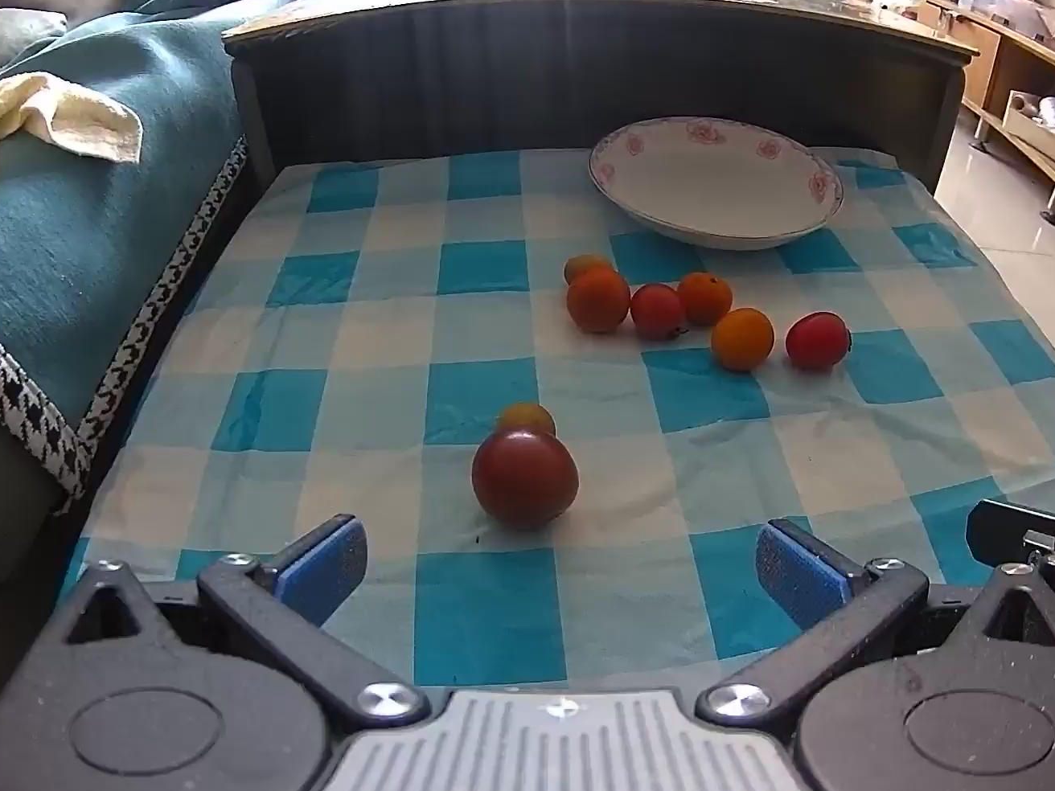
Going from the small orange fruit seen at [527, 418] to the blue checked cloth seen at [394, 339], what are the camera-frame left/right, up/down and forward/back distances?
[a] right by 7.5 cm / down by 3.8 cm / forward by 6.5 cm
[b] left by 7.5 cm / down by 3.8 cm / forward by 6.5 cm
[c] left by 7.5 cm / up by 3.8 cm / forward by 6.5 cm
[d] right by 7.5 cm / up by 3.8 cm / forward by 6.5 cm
[c] left by 7.5 cm / up by 3.8 cm / forward by 6.5 cm

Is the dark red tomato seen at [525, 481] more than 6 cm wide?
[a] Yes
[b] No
[b] No

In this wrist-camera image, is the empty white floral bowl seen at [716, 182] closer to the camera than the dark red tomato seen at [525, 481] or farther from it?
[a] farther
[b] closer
[a] farther

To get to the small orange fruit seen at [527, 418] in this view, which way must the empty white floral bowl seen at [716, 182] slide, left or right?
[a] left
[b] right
[a] left

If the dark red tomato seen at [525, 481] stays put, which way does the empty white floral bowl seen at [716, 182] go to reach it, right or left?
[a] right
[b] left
[b] left

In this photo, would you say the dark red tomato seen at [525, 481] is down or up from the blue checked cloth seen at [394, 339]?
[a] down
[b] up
[a] down

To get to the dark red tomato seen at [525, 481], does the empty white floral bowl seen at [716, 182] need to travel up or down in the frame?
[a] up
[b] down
[b] down

